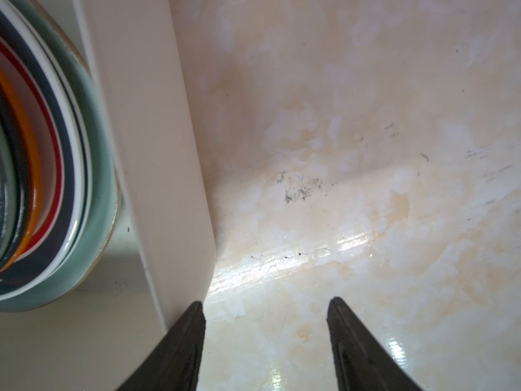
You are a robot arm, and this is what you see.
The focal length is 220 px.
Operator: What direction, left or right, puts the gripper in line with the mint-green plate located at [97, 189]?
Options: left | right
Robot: left
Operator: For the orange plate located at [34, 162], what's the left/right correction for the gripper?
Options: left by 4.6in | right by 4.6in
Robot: left by 4.6in
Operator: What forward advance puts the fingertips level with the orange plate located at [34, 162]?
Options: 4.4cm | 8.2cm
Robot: 4.4cm
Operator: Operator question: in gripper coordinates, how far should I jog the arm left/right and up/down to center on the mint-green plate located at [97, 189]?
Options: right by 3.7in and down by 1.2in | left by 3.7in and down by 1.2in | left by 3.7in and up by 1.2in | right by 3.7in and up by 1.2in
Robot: left by 3.7in and up by 1.2in
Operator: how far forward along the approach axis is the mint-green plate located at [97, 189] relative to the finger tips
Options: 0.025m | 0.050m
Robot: 0.050m
